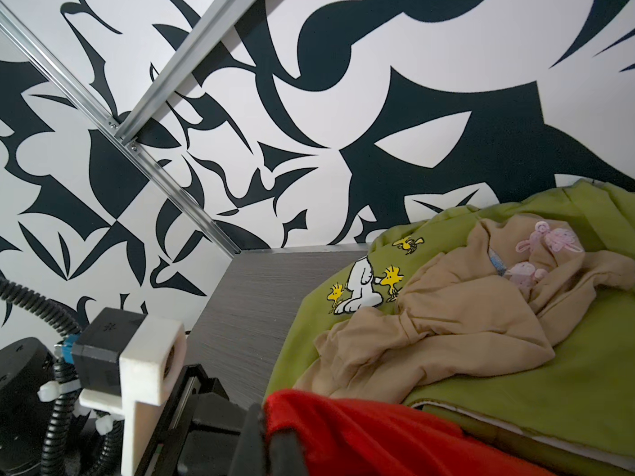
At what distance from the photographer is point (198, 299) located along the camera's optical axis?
31.65 inches

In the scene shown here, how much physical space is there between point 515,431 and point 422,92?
0.316 metres

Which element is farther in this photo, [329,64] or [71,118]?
[71,118]

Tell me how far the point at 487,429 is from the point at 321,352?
20.7cm

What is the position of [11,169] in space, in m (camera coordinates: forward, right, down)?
(0.514, -0.607, -0.128)

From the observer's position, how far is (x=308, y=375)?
415mm

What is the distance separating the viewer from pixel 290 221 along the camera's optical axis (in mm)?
672

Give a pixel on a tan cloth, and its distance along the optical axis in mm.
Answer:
(439, 337), 313 mm

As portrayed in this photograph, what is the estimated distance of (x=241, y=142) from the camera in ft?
1.797

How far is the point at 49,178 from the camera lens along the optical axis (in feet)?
1.840

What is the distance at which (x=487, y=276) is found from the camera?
327 mm

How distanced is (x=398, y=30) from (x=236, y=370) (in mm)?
534

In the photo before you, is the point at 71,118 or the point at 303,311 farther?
the point at 71,118

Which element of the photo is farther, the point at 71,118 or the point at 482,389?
the point at 71,118

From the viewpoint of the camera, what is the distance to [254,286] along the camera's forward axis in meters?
0.684

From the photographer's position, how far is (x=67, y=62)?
0.554 m

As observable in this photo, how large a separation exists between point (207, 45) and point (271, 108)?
0.121 metres

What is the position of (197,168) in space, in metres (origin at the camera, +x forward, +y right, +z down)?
(0.655, -0.275, -0.148)
